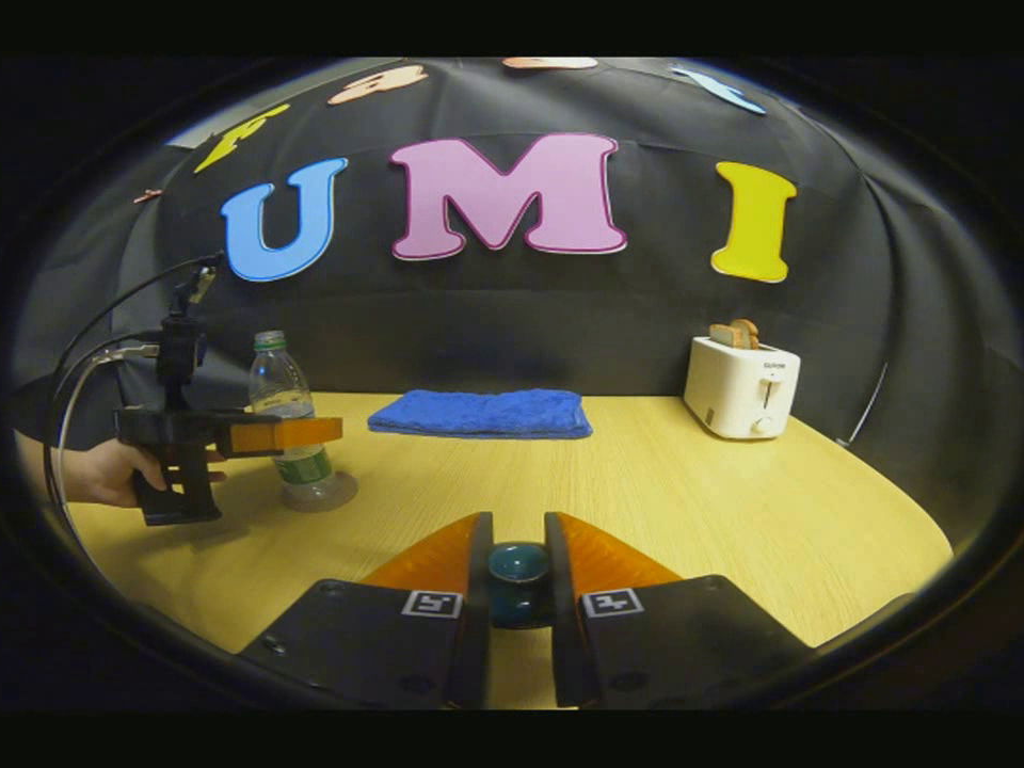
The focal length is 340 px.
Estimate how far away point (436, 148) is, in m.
0.46
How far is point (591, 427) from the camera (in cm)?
54.8
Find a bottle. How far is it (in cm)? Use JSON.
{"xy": [317, 489], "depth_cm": 31.9}
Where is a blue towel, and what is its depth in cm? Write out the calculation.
Position in the image: (530, 414)
Edges: (373, 413), (584, 413)
Apparent size = 584 - 373 = 211 px
True size: about 37.3 cm
Distance = focal length * true size / apparent size = 340 * 37.3 / 211 = 60.1 cm
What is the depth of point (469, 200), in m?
0.50
